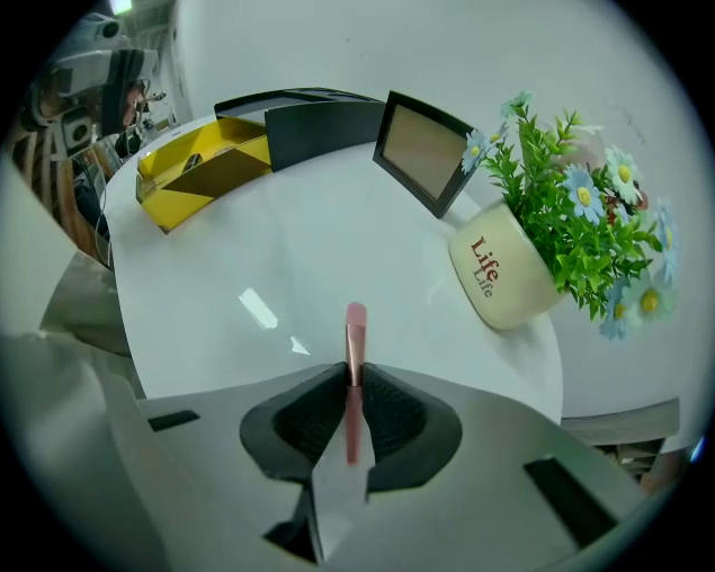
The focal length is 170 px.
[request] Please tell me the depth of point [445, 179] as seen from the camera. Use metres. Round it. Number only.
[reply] 0.17
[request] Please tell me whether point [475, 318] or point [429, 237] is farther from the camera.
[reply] point [429, 237]
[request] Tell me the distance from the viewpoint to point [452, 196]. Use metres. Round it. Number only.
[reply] 0.17
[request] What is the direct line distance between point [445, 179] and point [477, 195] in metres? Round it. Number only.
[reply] 0.17
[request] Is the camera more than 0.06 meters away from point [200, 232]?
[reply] yes
